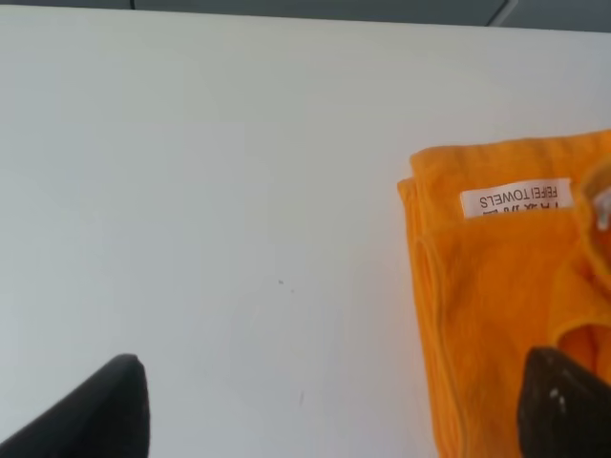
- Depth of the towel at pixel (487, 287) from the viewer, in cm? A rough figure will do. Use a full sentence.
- From where the picture was taken, the towel at pixel (487, 287) is about 35 centimeters away.
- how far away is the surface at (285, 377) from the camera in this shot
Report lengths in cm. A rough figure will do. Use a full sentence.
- From the viewpoint of this photo, the surface at (285, 377) is 35 centimeters away.
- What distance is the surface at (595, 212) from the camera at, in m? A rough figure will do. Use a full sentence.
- The camera is separated from the surface at (595, 212) by 0.32 meters.
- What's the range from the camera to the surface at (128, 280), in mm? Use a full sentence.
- The camera is separated from the surface at (128, 280) by 343 millimeters.
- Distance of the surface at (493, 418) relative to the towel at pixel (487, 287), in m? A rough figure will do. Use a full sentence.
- A straight line from the towel at pixel (487, 287) to the surface at (493, 418) would be 0.07 meters long.
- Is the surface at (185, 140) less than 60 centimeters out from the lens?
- yes
